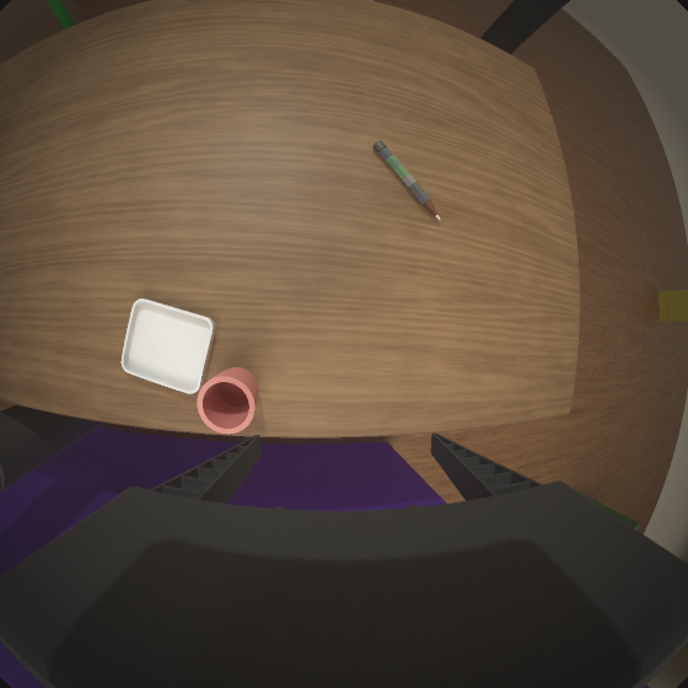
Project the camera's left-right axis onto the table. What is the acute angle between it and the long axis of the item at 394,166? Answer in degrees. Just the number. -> 51
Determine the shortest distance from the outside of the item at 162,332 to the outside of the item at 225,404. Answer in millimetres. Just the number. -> 10
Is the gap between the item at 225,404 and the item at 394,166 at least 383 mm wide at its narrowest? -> no
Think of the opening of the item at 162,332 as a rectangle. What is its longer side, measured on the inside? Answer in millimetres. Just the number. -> 67
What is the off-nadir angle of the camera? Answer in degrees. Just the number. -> 12
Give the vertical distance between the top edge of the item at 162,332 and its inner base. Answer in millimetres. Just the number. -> 8
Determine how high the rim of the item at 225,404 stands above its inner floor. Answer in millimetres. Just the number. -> 48
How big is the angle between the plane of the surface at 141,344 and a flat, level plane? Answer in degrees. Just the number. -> 0
